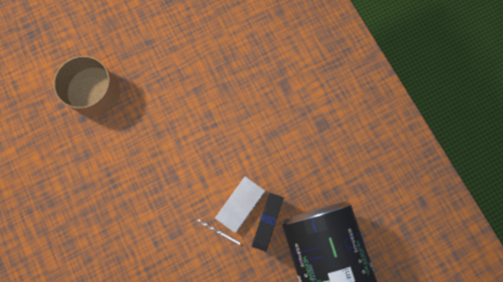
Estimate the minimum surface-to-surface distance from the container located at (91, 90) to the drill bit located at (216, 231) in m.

0.152 m

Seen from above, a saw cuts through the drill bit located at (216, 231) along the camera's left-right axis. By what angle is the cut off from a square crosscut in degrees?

60°

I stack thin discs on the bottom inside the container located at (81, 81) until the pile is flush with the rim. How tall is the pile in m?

0.024 m

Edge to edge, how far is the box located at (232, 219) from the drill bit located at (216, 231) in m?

0.006 m

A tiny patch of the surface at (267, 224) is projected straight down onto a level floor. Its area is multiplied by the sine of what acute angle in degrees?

90°

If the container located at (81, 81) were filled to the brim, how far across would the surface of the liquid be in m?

0.053 m

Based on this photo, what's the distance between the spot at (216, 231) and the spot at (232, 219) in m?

0.021 m

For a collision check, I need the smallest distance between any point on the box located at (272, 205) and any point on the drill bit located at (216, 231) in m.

0.011 m

